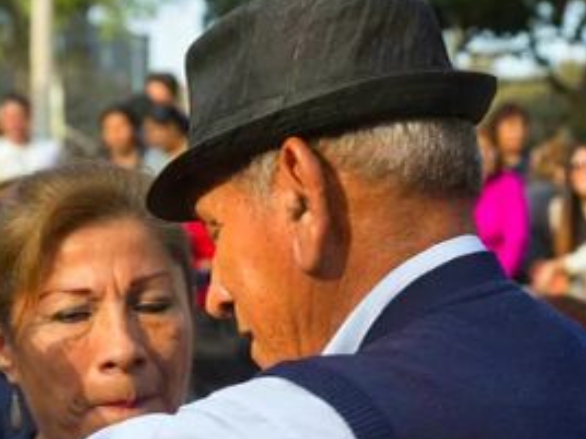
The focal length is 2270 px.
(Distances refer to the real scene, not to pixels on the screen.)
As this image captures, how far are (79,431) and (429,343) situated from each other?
142 cm

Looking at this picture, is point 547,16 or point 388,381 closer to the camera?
point 388,381

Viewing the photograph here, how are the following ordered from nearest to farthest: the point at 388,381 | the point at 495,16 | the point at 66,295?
1. the point at 388,381
2. the point at 66,295
3. the point at 495,16

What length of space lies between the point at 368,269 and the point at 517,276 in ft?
35.3

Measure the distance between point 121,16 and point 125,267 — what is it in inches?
2827

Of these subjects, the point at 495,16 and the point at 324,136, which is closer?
the point at 324,136

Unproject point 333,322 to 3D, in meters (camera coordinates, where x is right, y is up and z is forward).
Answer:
(0.04, -0.11, 2.51)

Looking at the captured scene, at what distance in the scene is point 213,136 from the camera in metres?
2.51

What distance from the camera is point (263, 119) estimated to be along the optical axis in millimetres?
2475

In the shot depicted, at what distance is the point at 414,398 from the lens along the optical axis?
2.25 m

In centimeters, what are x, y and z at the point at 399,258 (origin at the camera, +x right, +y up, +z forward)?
(12, -4, 248)

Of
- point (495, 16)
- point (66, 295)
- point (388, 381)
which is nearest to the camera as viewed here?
point (388, 381)

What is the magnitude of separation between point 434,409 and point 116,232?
166 cm

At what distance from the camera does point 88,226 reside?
12.5 feet

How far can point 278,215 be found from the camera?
2497 mm

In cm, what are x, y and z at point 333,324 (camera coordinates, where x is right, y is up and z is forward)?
(4, -12, 251)

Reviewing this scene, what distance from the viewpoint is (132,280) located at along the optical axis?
3788mm

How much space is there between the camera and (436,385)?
2273 mm

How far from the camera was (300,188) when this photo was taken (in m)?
2.47

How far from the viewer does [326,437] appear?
2.19 meters

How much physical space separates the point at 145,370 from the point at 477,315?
137cm

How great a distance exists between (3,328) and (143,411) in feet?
1.24

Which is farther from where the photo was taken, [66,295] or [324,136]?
[66,295]
